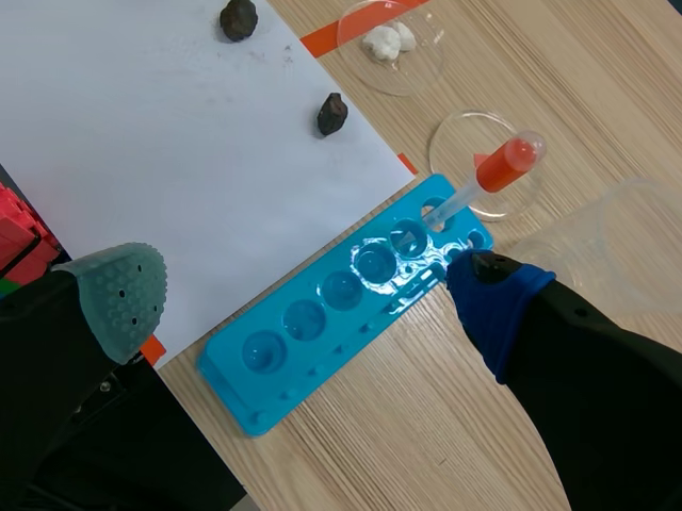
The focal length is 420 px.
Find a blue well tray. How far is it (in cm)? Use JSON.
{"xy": [330, 342], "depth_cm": 18.9}
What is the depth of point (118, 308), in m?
0.100
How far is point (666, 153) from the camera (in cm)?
38.0
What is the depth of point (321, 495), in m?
0.237
